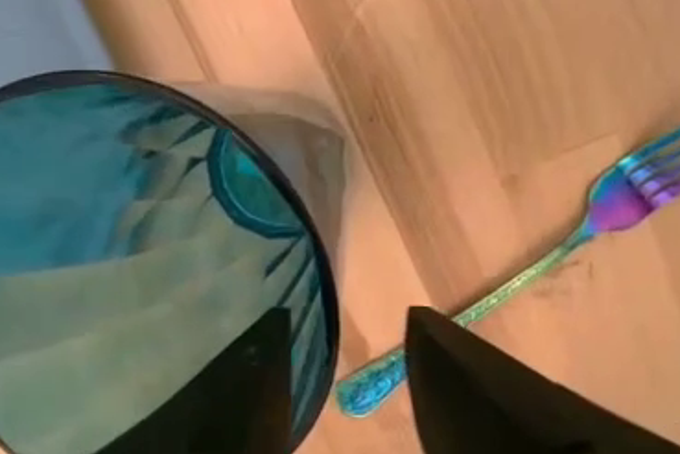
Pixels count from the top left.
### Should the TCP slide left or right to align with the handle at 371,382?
right

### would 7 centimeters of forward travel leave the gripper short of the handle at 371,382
yes

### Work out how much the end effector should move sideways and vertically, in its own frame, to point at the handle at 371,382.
2.5 centimeters to the right, 10.7 centimeters down

